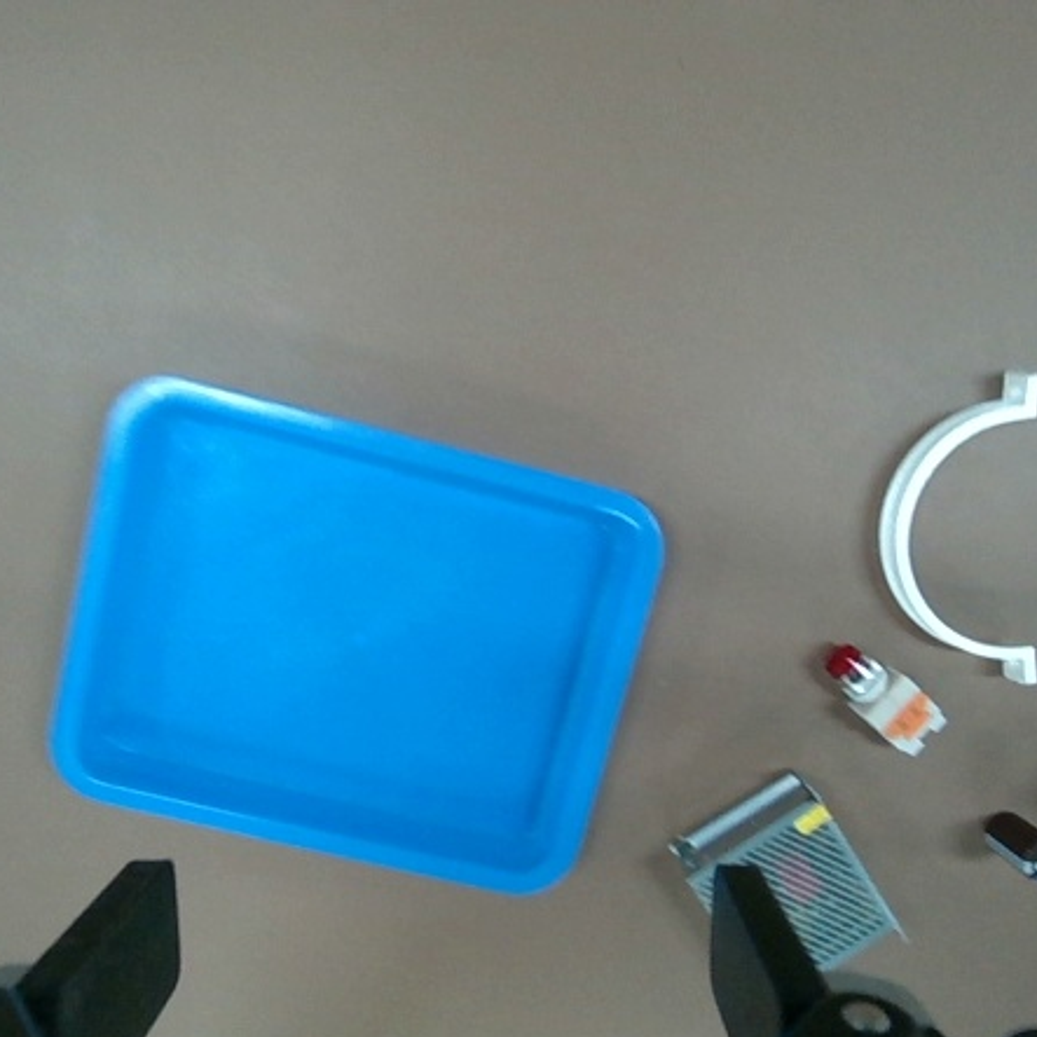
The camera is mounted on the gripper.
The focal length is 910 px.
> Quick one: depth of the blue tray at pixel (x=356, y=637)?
57.8 centimetres
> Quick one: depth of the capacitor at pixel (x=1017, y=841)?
59.4 centimetres
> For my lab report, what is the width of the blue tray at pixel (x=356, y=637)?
33.5 centimetres
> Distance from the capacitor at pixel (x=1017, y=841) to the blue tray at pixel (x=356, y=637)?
45.3 centimetres
